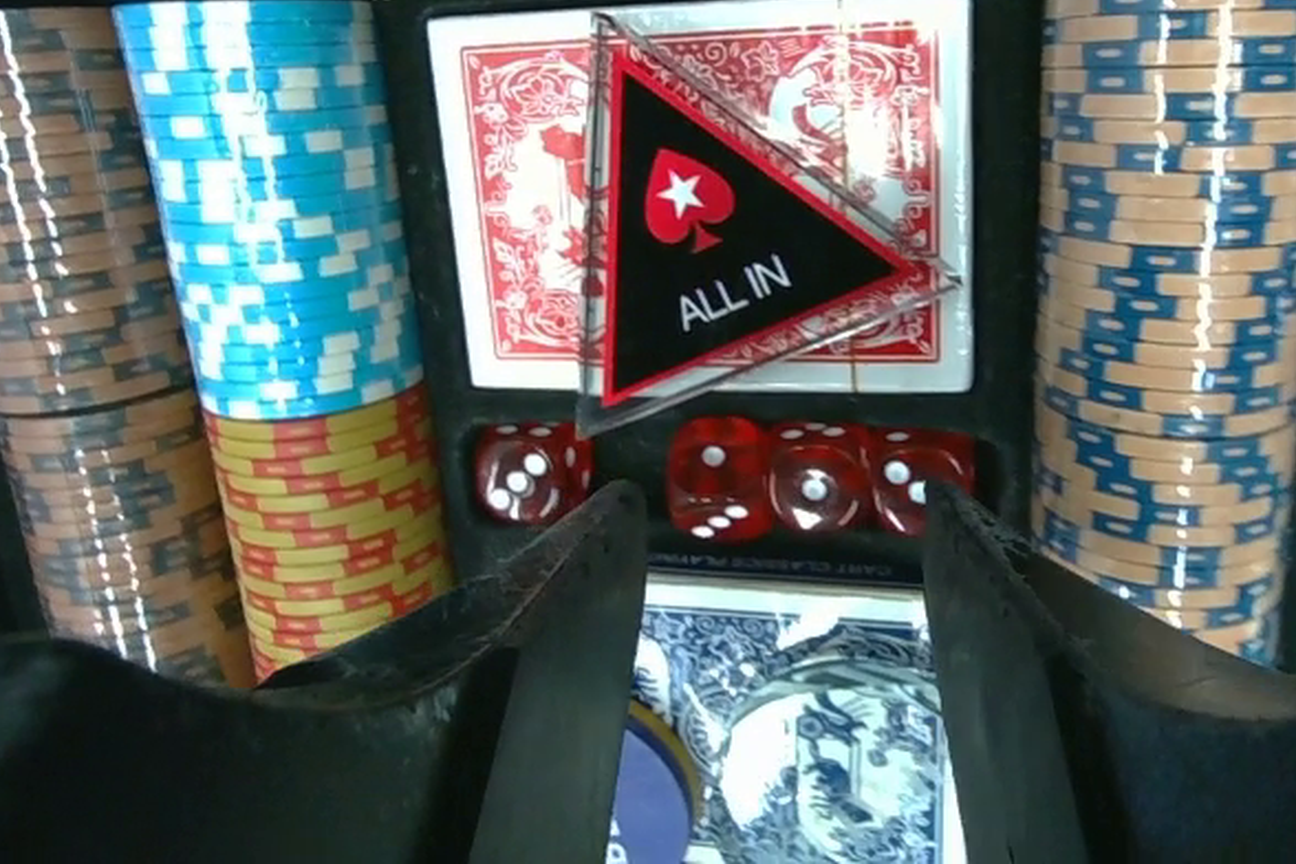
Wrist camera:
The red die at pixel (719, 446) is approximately 18mm in width.
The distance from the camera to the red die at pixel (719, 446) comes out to 173mm.
